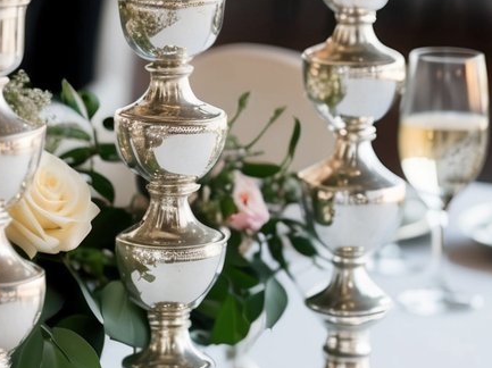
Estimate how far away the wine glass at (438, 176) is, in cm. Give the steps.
Opposite edges: (443, 48), (443, 313)
Actual span ~ 24.5 cm
Span in pixels = 313 - 48 = 265 px
Focal length ~ 1730 px
Depth = focal length * actual span / span in pixels = 1730 * 24.5 / 265 = 159.9 cm
